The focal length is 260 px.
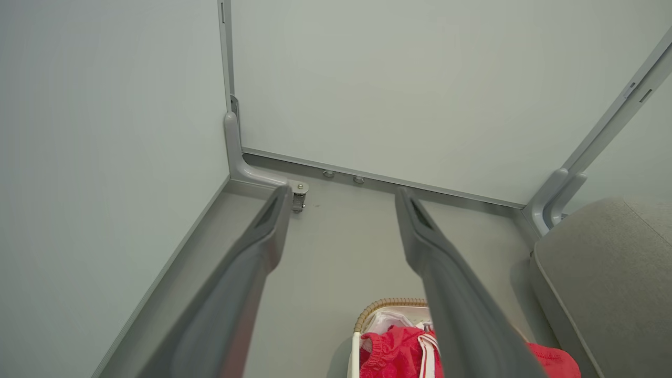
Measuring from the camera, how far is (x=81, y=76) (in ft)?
0.72

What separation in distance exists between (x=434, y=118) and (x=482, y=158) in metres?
0.19

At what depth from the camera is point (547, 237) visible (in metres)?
0.56

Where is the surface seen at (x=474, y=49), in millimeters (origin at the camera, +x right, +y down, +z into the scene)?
(290, -277, 531)

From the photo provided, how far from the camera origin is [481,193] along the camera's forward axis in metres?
0.77

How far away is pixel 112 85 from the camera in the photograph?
10.05 inches

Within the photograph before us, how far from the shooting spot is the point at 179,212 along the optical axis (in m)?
0.44

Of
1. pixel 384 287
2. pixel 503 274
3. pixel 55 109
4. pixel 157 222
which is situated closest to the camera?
pixel 55 109

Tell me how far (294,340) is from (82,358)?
11.43 inches

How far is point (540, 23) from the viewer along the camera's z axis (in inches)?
19.33

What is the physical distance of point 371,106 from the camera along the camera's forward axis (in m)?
0.62

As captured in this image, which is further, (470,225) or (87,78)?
(470,225)

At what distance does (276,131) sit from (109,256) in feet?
1.50

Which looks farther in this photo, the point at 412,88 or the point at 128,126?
the point at 412,88

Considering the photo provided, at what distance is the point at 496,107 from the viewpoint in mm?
606

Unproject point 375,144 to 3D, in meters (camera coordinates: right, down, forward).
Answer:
(0.105, -0.101, 0.688)

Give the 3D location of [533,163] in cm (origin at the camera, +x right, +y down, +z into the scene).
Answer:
(53.8, -5.1, 69.2)

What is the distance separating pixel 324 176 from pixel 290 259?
1.033ft

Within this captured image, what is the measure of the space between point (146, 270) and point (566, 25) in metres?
0.87

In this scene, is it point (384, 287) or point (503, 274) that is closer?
point (384, 287)

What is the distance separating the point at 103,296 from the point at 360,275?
0.44 metres

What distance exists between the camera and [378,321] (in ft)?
1.26

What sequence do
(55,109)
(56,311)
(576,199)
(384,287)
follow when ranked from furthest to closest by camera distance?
(576,199)
(384,287)
(56,311)
(55,109)
